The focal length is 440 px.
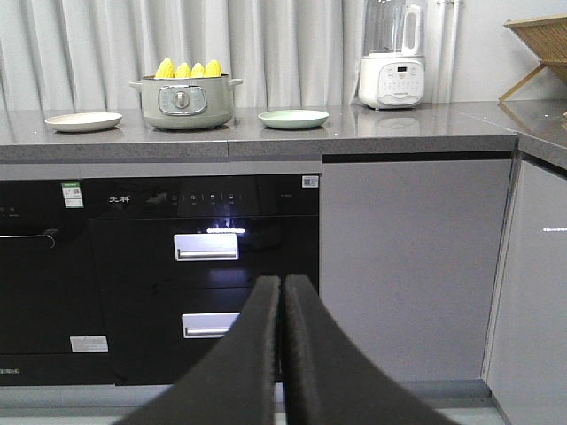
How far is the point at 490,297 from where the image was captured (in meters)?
1.19

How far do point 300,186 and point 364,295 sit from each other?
0.36 meters

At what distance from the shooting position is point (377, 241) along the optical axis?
3.735ft

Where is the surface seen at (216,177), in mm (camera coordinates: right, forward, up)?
(-165, 1086, 54)

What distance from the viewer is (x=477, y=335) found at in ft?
4.06

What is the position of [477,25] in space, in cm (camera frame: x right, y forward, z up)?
(67.5, 154.8, 60.9)

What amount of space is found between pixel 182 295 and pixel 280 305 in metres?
1.15

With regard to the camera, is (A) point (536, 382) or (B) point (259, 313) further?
(A) point (536, 382)

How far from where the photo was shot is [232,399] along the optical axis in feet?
0.21

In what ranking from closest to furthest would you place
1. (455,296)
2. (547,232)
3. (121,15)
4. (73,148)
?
(547,232) < (73,148) < (455,296) < (121,15)

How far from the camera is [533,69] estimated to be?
5.228 ft

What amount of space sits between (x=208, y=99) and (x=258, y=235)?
372mm

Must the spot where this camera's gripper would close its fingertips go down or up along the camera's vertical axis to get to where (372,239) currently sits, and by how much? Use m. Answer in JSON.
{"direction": "down", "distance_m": 0.074}

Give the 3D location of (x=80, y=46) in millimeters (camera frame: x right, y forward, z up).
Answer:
(-725, 1585, 547)

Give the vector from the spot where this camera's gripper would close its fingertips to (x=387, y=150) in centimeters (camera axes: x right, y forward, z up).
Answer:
(24.8, 93.1, 14.6)

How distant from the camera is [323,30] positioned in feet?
5.13

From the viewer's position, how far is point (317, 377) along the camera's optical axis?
7.2 cm

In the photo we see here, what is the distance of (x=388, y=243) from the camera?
1.14m

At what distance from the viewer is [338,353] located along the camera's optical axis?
8.0 cm

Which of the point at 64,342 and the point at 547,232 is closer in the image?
the point at 547,232

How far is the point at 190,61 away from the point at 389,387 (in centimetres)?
164.0

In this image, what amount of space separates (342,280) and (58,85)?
125.5cm

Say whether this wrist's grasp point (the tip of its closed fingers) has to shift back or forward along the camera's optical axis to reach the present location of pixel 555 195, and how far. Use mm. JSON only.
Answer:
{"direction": "forward", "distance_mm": 796}

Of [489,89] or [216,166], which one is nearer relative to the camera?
[216,166]

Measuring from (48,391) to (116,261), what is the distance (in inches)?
19.69

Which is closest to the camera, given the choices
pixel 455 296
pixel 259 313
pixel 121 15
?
pixel 259 313

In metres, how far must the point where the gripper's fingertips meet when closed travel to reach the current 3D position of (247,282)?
1.09
